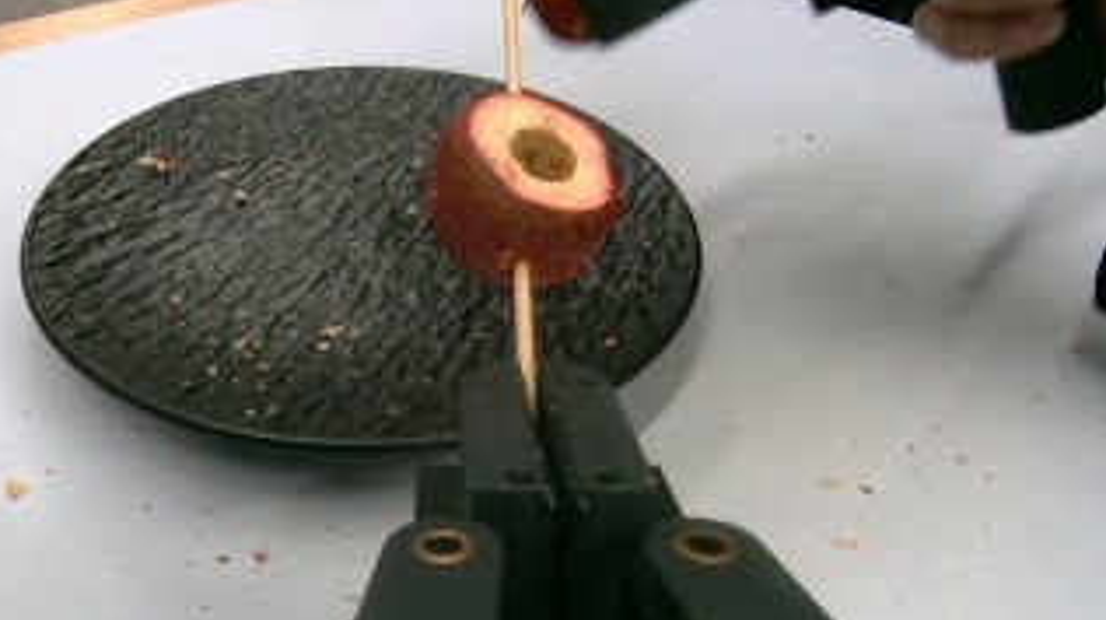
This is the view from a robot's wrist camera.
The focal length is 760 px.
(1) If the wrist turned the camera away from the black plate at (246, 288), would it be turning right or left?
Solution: right
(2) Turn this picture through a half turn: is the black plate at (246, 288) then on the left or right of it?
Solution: right
